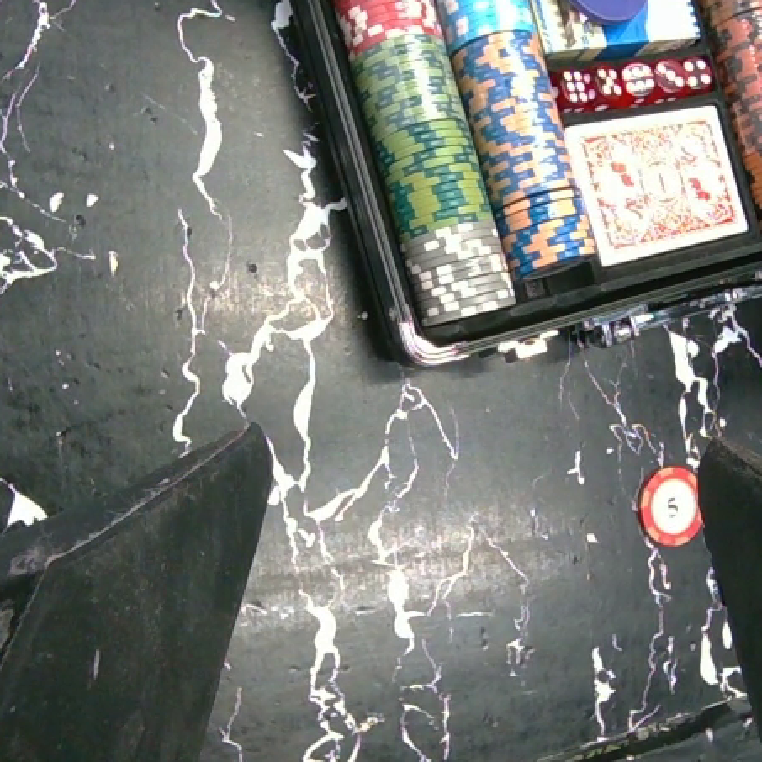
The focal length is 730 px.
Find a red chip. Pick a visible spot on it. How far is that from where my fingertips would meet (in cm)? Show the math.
Where the fingertips would meet: at (477, 452), depth ≈ 14.9 cm
Red chip: at (668, 505), depth ≈ 36.6 cm
Ahead = object depth - fingertip depth = 36.6 - 14.9 = 21.7 cm
Right of the fingertips ≈ 9.3 cm
Down from the fingertips ≈ 5.3 cm
Straight-line distance = √(ahead² + right² + down²) = √(21.7² + 9.3² + 5.3²) = 24.2 cm
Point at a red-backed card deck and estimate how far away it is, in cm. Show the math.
Position in the image: (653, 169)
Opposite edges: (641, 115), (675, 249)
Apparent span = √((675 - 641)² + (249 - 115)²) = 138 px
Physical span ≈ 6.5 cm
Depth = focal length · physical span / apparent span = 730 · 6.5 / 138 = 34.4 cm
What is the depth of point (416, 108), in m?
0.274
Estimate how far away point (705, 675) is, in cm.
37.2
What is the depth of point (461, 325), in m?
0.284
